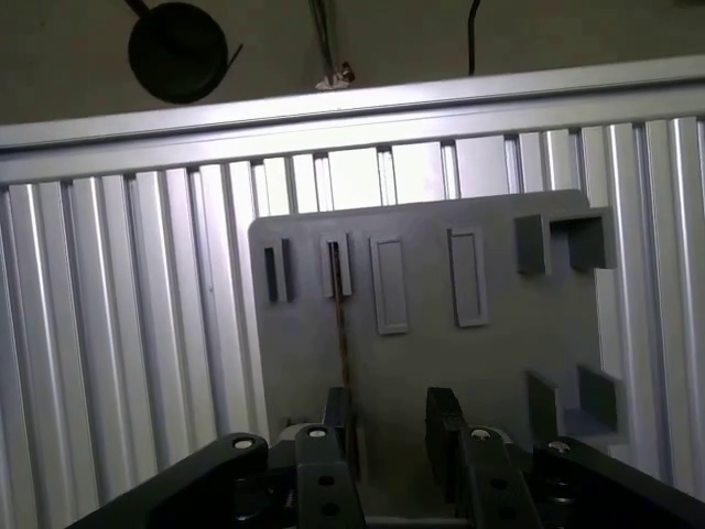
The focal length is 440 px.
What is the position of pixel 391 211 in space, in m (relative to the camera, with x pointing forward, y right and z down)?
(0.259, 0.023, -0.034)

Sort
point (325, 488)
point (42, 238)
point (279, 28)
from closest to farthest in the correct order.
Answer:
point (325, 488) < point (42, 238) < point (279, 28)

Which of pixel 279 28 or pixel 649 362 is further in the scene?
pixel 279 28

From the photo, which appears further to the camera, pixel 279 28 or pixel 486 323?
pixel 279 28

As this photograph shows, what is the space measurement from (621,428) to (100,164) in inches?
13.23

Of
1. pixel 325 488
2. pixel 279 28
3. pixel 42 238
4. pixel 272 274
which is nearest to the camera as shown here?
pixel 325 488

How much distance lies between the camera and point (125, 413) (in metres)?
0.272

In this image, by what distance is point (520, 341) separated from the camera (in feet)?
0.862

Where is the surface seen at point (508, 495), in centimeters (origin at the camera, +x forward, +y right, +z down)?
(8.2, 2.9, 4.3)

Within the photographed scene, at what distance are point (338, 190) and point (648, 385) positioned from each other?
9.03 inches

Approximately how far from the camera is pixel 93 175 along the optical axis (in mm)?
267

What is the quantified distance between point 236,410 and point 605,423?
216 mm

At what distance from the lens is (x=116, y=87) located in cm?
104.1

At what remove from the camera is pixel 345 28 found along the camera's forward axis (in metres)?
1.018

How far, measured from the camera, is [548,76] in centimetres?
26.6

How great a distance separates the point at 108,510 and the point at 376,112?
24.4cm

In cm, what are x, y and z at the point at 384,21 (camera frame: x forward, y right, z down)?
(101.8, 7.5, -58.4)

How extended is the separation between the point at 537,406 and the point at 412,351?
0.078 meters

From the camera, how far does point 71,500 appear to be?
0.274 metres

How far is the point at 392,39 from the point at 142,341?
3.199 ft

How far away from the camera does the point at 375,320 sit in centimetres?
26.2

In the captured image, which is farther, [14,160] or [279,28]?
[279,28]

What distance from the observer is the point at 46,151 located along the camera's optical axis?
0.268 meters
